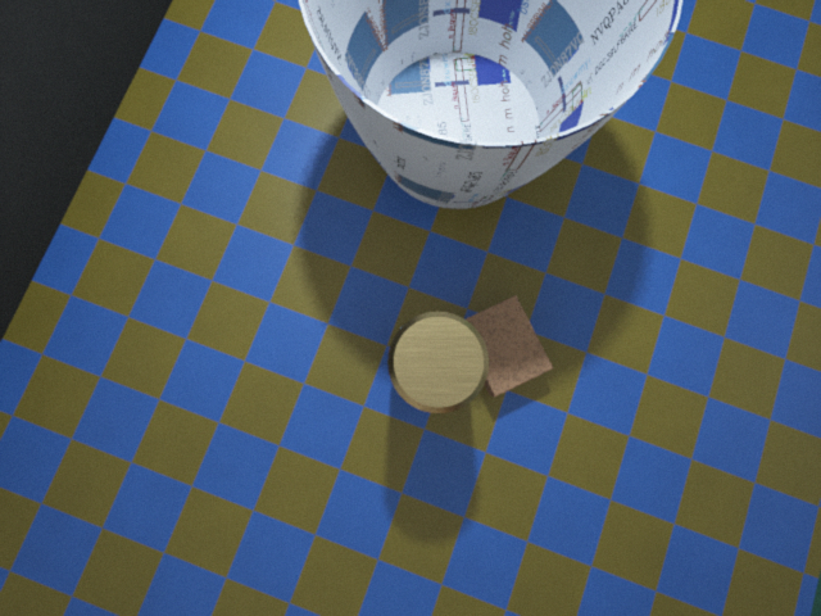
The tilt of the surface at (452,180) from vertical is 9°.
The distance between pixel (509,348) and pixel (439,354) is 4.5 inches.
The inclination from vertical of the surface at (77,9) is 0°.
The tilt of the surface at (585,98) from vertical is 12°.
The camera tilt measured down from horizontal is 81°.
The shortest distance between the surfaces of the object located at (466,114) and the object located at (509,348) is 3.3 inches.
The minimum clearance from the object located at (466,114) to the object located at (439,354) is 3.5 inches.
